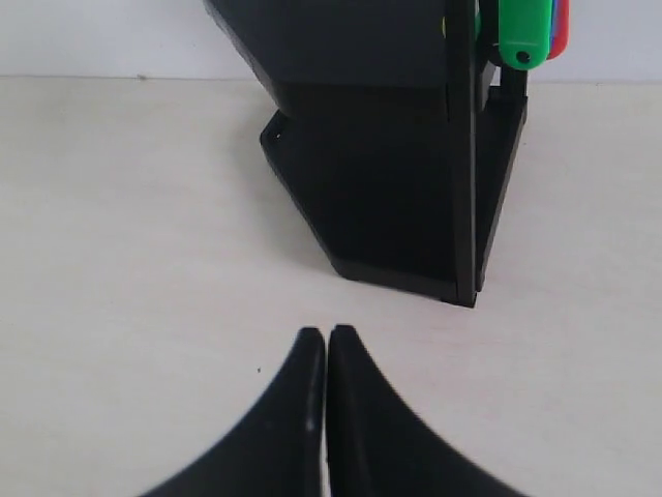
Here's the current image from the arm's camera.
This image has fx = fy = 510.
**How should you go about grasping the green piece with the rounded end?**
Pinch its exposed end gently, without bumping the black object.

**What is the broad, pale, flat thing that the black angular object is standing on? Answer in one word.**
Table

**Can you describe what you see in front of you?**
A black, angular stand-like object is at the top of the view, partly cut off, with a bright green rounded piece and a bit of red beside it. The pale surface around it is mostly empty. The dark tips of your gripper are close together at the bottom.

**Assess if the surface at x=591, y=251 is at a larger distance from the camera than the green tag at x=520, y=30.**
Yes.

**From this vantage point, how far off is the surface at x=224, y=89, in inches? Spell it out.**
Twenty-six inches.

